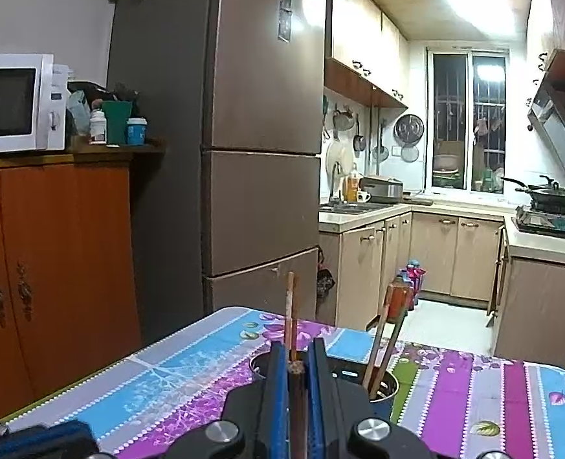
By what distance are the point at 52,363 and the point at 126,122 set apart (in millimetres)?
700

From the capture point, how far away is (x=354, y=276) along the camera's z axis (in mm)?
2127

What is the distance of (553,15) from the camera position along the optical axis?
1231mm

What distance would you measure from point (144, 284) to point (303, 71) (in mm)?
900

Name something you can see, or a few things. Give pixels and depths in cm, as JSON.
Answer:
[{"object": "holder", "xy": [384, 391], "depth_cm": 35.9}, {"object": "fridge", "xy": [224, 120], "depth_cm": 103.9}]

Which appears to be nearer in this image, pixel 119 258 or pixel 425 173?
pixel 119 258

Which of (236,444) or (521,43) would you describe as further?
(521,43)

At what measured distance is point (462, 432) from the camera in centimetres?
45.1

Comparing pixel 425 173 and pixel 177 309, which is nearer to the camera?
pixel 177 309

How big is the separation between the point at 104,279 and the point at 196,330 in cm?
42.4

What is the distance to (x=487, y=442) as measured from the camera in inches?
16.53

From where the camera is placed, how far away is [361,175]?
11.248 ft

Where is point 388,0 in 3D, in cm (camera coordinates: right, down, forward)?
(74.4, -167.5, 246.3)

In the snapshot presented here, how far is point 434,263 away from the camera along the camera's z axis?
3.062m

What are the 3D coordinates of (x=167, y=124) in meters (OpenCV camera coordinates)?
(-0.340, -0.314, 1.121)

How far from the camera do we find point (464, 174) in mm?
3373

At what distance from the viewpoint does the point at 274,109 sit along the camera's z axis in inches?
47.24

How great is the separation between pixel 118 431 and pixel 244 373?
0.238 metres
